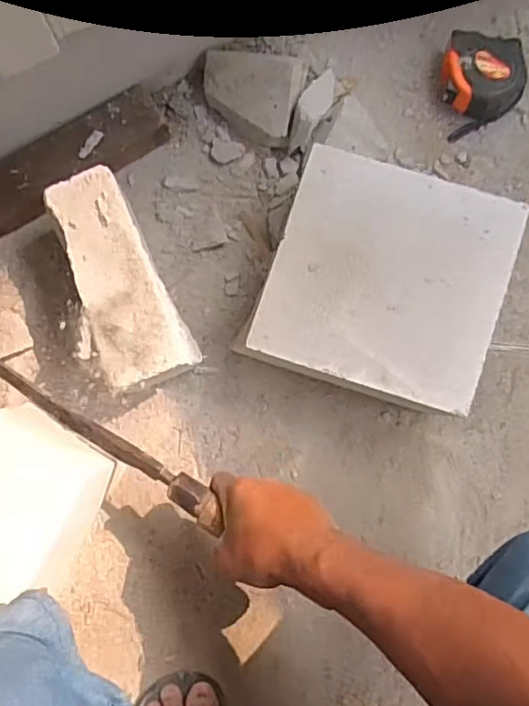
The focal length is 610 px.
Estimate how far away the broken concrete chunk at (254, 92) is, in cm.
63.0
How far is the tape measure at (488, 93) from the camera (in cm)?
64.2
